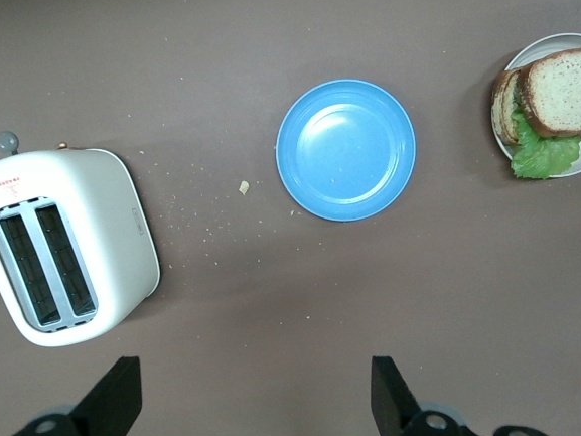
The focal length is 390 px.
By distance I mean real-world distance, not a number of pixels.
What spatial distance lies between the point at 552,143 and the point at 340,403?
19.86 inches

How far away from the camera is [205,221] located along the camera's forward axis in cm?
58.6

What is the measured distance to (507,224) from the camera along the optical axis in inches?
23.80

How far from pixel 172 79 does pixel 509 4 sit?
49.1cm

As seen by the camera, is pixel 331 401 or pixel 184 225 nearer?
pixel 184 225

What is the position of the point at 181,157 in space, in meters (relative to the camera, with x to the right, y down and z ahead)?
(-0.160, -0.089, 0.570)

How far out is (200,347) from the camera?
24.33 inches

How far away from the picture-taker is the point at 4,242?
422 millimetres

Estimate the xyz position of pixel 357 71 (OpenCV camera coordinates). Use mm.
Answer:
(97, -210, 562)

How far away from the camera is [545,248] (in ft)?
2.009

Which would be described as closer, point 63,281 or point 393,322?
point 63,281

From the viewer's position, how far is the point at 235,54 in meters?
0.552

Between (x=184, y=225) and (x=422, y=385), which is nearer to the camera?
(x=184, y=225)

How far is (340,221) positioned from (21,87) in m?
0.499

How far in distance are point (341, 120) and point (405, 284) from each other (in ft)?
0.889

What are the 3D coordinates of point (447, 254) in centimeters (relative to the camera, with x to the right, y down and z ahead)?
(24.3, 5.6, 60.8)

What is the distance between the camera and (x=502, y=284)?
0.619 meters

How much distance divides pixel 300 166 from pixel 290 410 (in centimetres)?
39.8

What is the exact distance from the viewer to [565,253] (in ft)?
2.016

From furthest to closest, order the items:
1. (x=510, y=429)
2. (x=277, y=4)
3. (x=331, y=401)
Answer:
1. (x=331, y=401)
2. (x=277, y=4)
3. (x=510, y=429)

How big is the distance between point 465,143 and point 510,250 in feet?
0.598

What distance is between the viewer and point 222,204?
584 millimetres

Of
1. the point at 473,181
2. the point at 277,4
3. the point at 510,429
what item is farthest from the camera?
the point at 473,181
